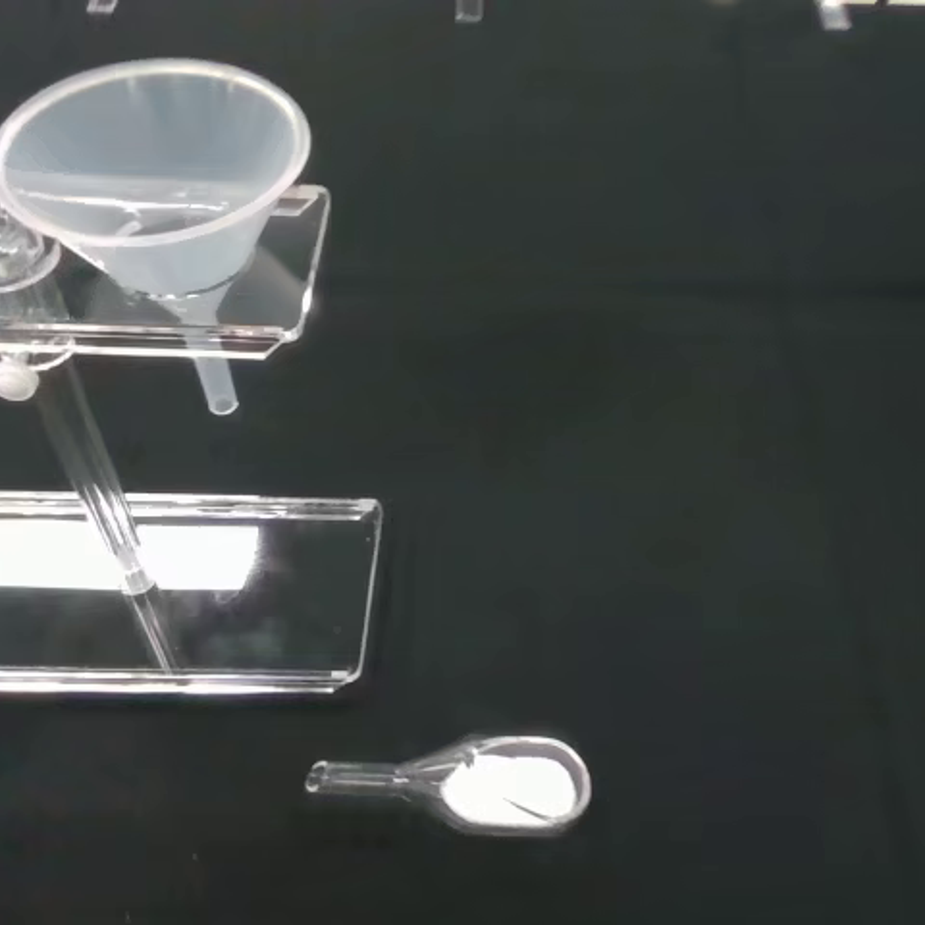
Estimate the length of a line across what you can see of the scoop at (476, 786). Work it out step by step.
Physical size ≈ 10.9 cm
Endpoints: (305, 786), (590, 786)
Size in pixels = 590 - 305 = 285 px
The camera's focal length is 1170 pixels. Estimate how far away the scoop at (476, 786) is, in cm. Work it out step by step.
Depth = focal length · physical size / size in pixels = 1170 · 10.9 / 285 = 44.7 cm
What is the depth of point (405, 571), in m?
0.52
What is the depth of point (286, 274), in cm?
37.0
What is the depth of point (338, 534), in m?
0.54
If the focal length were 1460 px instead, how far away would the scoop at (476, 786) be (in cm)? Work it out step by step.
Depth = focal length · physical size / size in pixels = 1460 · 10.9 / 285 = 55.8 cm
